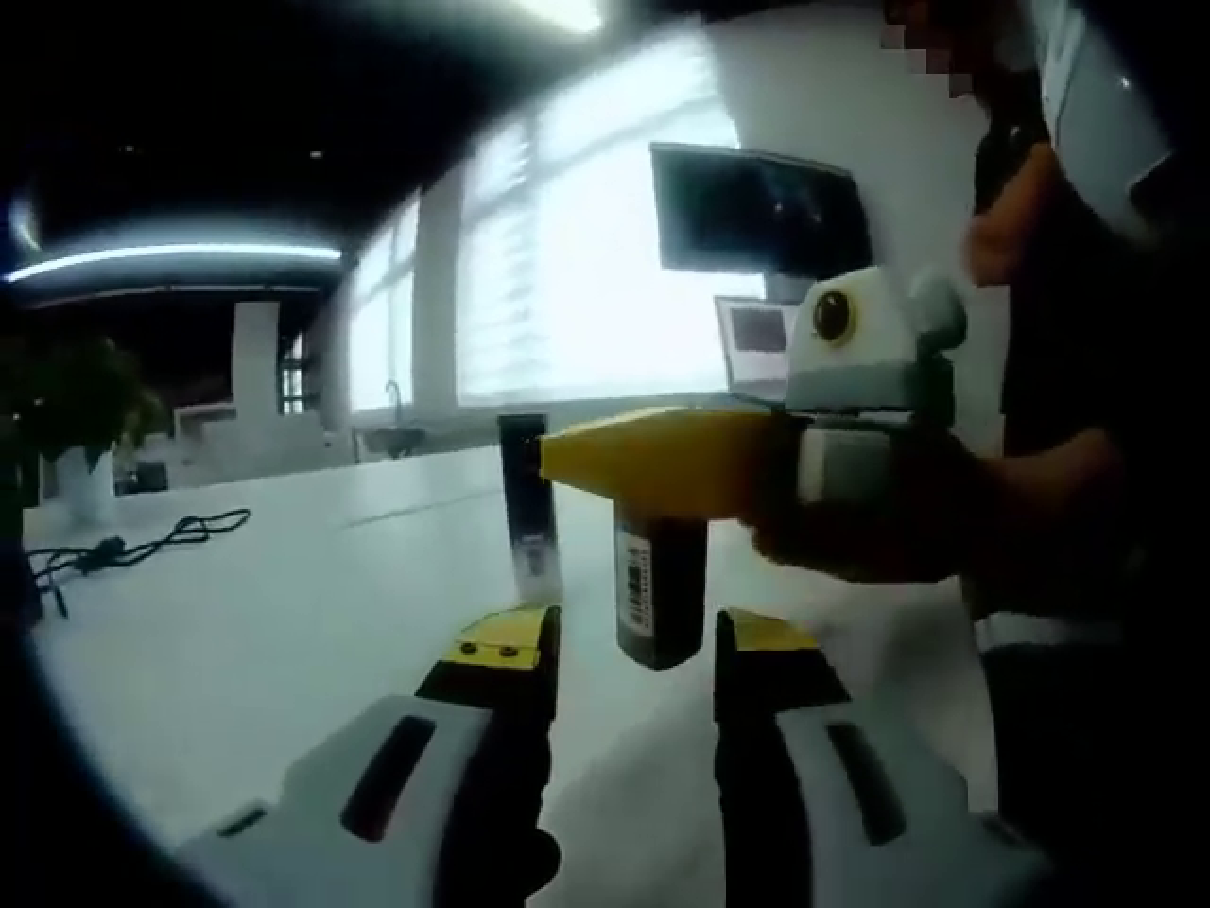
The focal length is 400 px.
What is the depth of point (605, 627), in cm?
22.9
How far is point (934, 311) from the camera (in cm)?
12.6
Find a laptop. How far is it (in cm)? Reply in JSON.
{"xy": [757, 341], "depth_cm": 97.6}
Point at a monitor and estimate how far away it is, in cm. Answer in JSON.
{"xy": [757, 209], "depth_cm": 87.0}
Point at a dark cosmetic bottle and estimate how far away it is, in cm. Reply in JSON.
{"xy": [660, 591], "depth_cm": 10.8}
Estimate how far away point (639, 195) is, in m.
1.365
